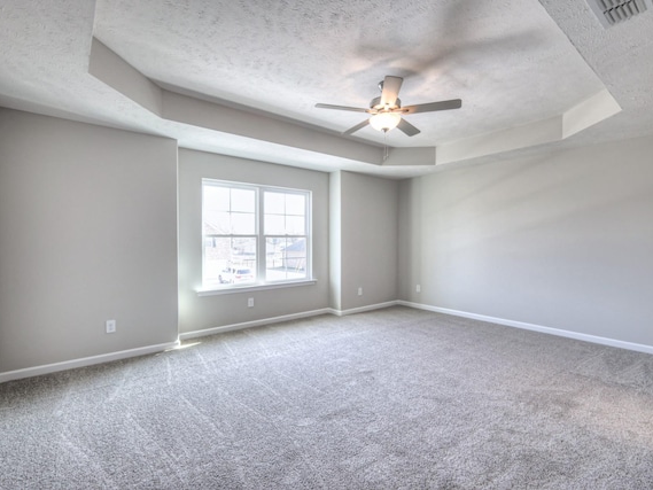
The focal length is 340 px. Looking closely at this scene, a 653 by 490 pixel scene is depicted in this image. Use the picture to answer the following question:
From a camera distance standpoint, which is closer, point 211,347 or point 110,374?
point 110,374

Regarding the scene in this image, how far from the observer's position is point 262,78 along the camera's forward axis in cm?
303

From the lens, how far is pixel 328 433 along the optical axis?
2.25 metres

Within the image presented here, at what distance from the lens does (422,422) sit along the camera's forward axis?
238cm

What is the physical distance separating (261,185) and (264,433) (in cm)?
351

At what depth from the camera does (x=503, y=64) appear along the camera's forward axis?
276cm

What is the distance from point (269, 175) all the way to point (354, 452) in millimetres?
3934

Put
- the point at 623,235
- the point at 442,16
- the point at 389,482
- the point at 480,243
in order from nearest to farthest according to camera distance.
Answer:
the point at 389,482
the point at 442,16
the point at 623,235
the point at 480,243

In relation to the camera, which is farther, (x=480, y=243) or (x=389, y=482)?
(x=480, y=243)

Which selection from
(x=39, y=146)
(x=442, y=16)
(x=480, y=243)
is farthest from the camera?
(x=480, y=243)

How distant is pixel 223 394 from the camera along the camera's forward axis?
2.82m

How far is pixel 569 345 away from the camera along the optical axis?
4.03 m

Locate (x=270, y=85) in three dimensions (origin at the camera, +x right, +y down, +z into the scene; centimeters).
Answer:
(-53, -151, 317)

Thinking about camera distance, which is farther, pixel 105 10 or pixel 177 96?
pixel 177 96

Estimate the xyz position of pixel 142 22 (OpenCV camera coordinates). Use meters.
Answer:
(-1.21, -1.47, 2.22)

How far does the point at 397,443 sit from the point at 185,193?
12.1 feet

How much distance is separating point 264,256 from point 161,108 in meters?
2.45

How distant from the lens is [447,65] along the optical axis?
2.78 m

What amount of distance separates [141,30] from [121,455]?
275 centimetres

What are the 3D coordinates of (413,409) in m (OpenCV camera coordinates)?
(0.67, 1.25, 2.57)

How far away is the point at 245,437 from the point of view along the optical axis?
7.24ft

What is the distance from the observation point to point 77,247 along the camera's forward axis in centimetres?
336

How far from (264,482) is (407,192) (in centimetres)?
539
